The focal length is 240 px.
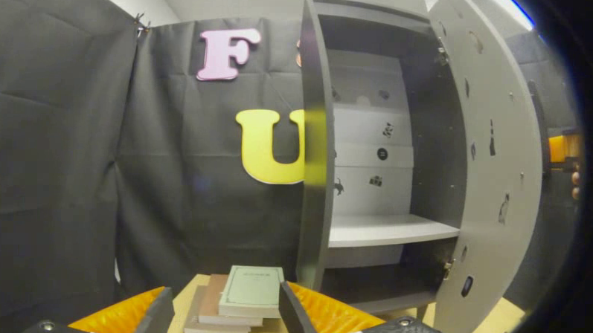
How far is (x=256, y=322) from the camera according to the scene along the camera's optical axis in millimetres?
520

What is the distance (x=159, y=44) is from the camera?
37.29 inches

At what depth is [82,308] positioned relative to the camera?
1.547ft

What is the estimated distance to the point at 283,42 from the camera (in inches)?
41.85

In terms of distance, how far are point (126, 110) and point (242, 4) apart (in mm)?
2149

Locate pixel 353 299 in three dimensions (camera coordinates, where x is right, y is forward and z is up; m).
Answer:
(0.183, 0.542, -0.394)

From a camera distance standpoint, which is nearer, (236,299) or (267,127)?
(236,299)

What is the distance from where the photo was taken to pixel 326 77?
1.551 ft

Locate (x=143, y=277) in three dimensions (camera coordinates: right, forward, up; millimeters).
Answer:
(-700, 860, -634)

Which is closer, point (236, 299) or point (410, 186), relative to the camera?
point (236, 299)

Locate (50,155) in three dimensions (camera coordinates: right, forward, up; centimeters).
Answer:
(-78.6, 46.5, 4.8)

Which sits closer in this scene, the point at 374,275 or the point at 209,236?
the point at 374,275

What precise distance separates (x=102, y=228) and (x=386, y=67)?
1378mm

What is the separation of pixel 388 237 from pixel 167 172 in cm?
86.4

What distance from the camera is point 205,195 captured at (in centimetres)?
91.0

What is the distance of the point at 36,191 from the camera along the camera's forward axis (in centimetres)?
39.5

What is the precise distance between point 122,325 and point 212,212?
2.927 ft

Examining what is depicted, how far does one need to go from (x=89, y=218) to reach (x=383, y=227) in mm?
1019

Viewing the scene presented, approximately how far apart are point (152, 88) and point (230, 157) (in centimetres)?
54.2

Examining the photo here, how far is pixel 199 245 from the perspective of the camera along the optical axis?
91.2cm

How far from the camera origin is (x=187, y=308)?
0.59 m
